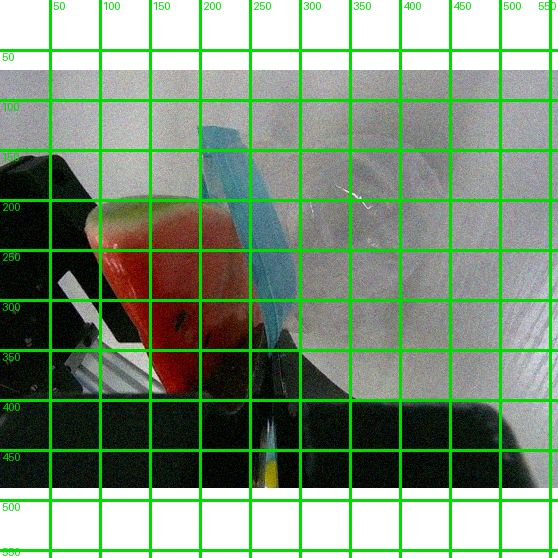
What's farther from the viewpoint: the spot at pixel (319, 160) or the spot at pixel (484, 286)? the spot at pixel (319, 160)
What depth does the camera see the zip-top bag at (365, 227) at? approx. 0.211m
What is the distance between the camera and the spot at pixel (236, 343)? approx. 0.122m
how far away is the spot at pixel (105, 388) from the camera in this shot approx. 0.382m
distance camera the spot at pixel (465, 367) approx. 0.193m
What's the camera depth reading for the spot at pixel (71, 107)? approx. 0.346m
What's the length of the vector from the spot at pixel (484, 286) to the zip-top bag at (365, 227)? approx. 0.073m
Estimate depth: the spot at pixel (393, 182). approx. 0.199m
